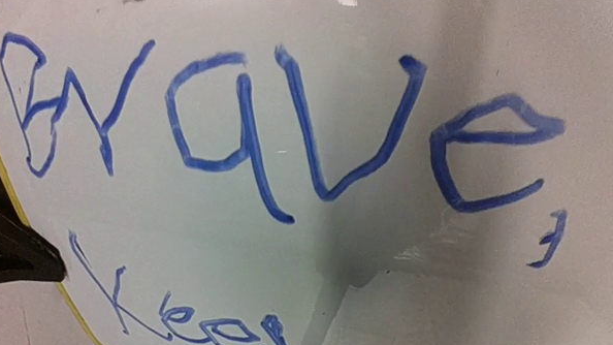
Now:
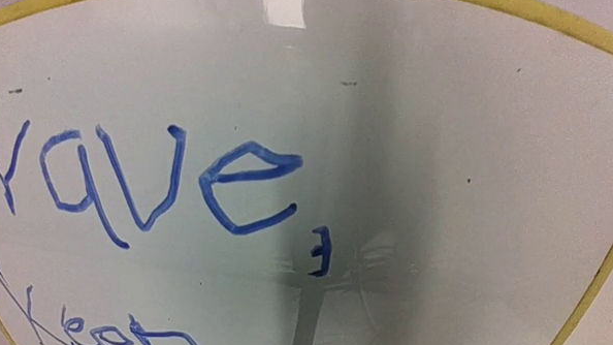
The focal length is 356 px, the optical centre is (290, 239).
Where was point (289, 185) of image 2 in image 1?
[543, 155]
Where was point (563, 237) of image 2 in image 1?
out of view
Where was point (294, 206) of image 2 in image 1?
[541, 181]
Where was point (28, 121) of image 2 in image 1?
[152, 41]
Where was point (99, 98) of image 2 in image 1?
[288, 6]
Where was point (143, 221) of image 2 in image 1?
[328, 187]
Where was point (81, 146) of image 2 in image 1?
[243, 75]
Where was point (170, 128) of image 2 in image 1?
[404, 59]
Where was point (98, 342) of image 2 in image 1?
[208, 335]
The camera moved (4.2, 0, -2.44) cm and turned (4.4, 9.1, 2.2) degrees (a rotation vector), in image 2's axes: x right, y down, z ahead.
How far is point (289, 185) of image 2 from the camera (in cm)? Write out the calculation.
Match in image 1: (543, 155)
Lens distortion: too large to triangulate
Estimated depth: about 9.3 cm
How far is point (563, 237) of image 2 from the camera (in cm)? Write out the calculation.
Match in image 1: out of view, so can't triangulate
Estimated depth: about 8.8 cm
